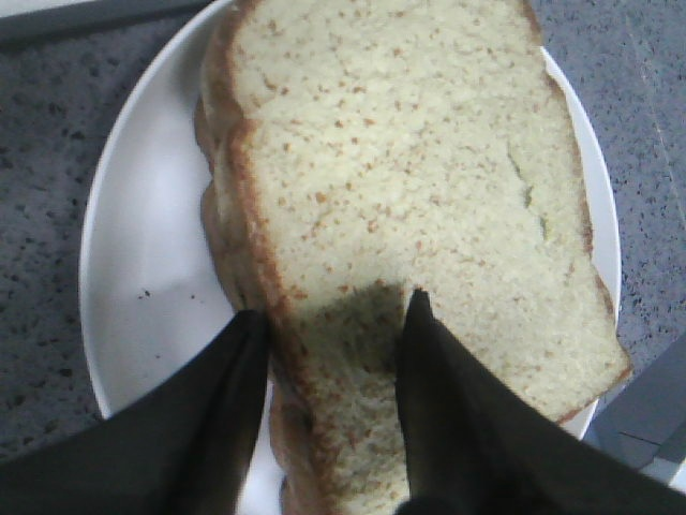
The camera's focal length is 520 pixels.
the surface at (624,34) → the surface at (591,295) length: 14.4 centimeters.
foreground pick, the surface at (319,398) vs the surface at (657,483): The surface at (657,483).
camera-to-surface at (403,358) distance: 12.4 centimeters.
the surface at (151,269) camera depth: 13.7 centimeters.
